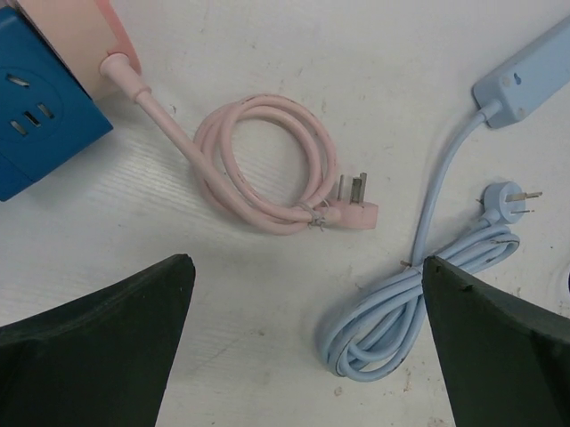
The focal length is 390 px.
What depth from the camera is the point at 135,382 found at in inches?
4.26

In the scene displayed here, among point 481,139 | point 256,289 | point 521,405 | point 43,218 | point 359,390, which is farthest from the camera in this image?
point 481,139

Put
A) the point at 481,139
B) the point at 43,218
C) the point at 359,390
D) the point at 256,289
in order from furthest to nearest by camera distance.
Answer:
1. the point at 481,139
2. the point at 359,390
3. the point at 256,289
4. the point at 43,218

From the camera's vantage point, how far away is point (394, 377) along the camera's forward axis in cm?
29.7

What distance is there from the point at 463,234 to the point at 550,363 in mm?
276

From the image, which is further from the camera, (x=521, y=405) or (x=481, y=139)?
(x=481, y=139)

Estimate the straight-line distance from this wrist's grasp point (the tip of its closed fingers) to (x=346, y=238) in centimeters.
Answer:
14.0

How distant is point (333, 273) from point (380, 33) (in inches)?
7.36

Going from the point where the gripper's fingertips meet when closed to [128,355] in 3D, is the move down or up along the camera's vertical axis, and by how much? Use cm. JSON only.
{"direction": "down", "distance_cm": 1.9}

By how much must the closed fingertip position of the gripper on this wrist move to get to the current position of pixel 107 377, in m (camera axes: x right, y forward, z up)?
(-0.051, -0.054, -0.021)

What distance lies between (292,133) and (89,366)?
209 mm

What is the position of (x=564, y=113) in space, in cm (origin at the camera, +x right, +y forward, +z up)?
(27.0, 34.8, 9.7)

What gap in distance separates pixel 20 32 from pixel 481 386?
0.660 feet

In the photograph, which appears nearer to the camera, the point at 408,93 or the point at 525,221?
the point at 408,93

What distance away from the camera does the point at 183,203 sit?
0.827 ft

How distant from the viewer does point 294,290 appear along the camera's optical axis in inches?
10.77

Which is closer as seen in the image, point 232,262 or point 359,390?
point 232,262

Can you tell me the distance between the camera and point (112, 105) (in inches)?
9.41

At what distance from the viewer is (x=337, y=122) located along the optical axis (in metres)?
0.281

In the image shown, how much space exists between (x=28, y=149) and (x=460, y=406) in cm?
19.4

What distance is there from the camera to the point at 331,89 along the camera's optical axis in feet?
0.920

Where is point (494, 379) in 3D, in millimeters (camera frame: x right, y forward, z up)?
(47, 82, -37)

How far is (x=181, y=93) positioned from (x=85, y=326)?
193 millimetres

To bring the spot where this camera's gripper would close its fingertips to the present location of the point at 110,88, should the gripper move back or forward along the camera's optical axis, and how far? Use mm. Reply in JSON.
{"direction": "forward", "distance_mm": 33}

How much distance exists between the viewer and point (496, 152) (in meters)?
0.325

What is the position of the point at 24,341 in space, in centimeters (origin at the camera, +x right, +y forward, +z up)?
(-4.6, 7.2, -2.3)

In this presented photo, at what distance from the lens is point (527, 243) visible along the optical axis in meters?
0.336
